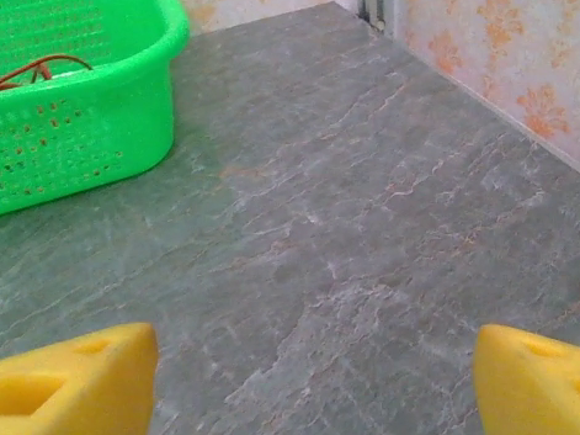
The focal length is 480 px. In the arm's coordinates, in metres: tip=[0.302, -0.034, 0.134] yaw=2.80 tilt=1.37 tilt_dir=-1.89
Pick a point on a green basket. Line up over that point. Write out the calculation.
Green basket: at (5, 152)
Spot straight below the gripper: below the image
Error right in the image ≈ -0.191 m
Error up in the image ≈ 0.177 m
Image right, in the arm's axes = (cos(yaw), sin(yaw)) = (cos(2.80), sin(2.80)) = (-0.942, 0.335)
Image up, in the arm's axes = (-sin(yaw), cos(yaw)) = (-0.335, -0.942)
Move = error right * image right + error up * image up = -0.191 * (-0.942, 0.335) + 0.177 * (-0.335, -0.942) = (0.121, -0.231) m
Target = tip + move = (0.302, -0.034) + (0.121, -0.231) = (0.423, -0.265) m
Distance to move = sqrt(0.121^2 + (-0.231)^2) = 0.261 m
Lined up already (within 0.02 m)? 0.261 >= 0.02, so no
